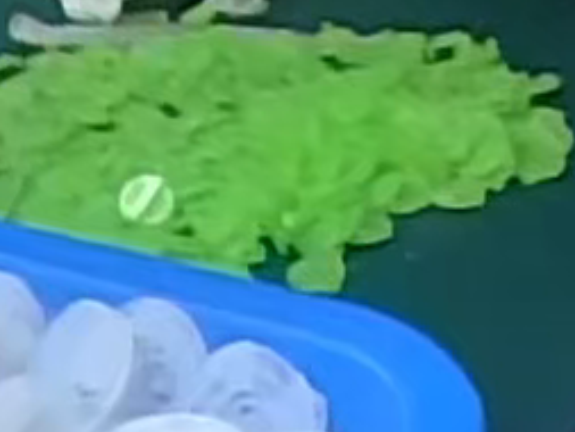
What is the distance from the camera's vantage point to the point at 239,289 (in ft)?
1.106

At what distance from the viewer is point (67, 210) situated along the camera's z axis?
1.394ft

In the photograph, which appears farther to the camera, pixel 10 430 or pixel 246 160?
pixel 246 160

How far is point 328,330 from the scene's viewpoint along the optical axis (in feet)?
1.062

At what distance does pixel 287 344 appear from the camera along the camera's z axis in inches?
12.68

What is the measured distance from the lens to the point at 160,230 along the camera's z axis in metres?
0.415

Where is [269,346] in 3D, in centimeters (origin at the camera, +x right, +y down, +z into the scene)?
(-0.3, 2.5, 32.3)

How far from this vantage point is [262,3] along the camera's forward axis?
0.533 metres

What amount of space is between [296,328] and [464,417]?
0.041 metres

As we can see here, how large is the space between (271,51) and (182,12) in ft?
0.153

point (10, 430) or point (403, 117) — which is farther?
point (403, 117)

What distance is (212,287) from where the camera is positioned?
1.109ft

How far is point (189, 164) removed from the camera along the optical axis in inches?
17.43

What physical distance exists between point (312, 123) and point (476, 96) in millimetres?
48

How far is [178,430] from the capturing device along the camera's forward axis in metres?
0.315

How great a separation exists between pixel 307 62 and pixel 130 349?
0.176 metres

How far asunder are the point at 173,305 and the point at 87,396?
0.080 feet

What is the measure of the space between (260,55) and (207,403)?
0.184 m

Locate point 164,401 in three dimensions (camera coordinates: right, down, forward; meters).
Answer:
(-0.024, 0.036, 0.332)

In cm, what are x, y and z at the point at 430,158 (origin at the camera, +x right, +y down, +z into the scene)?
(3.6, -1.5, 43.2)
